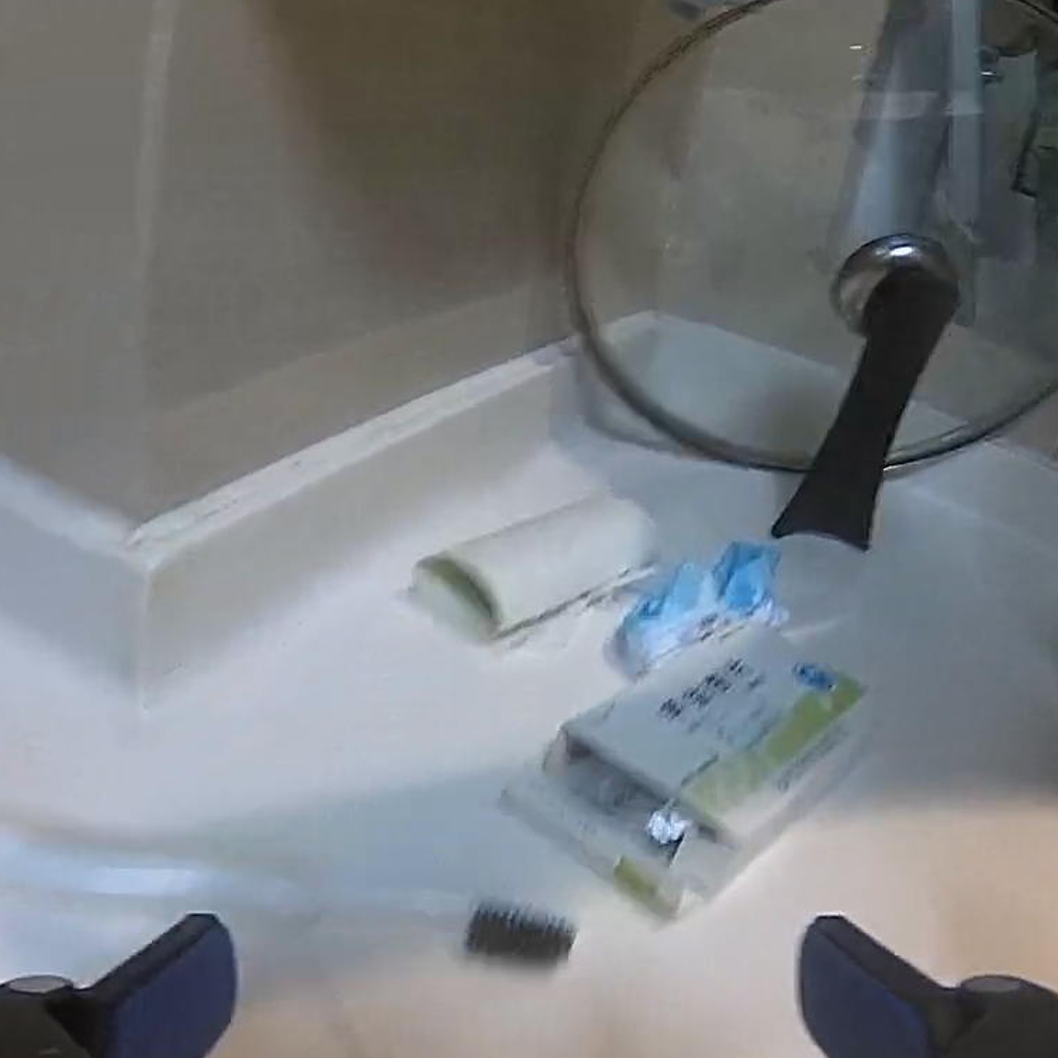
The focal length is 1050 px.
Point to the white-and-green carton, then give the depth in cm.
<695, 757>, 33.1 cm

Give the pixel coordinates of a white roll.
<540, 567>

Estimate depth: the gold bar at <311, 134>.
gold bar not visible

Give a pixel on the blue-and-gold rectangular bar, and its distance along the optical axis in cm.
no blue-and-gold rectangular bar in view

